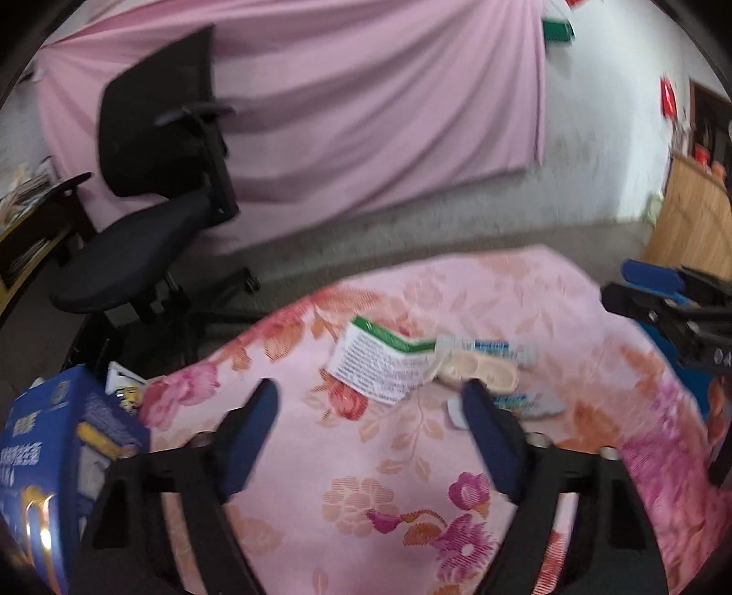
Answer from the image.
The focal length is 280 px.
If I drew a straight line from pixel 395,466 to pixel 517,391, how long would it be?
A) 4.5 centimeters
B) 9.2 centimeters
B
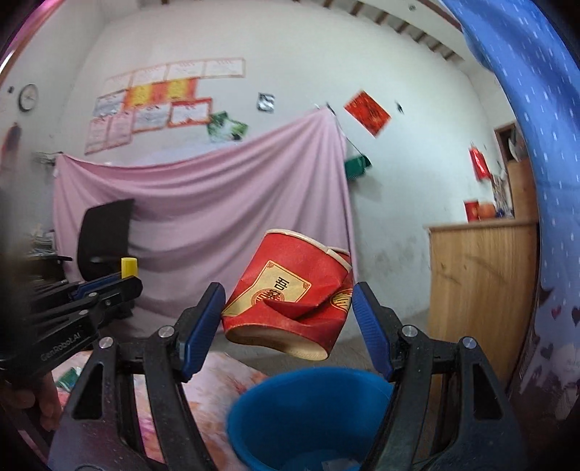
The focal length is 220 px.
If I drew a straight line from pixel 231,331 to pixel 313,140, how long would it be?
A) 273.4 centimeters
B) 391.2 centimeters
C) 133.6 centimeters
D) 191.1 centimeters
C
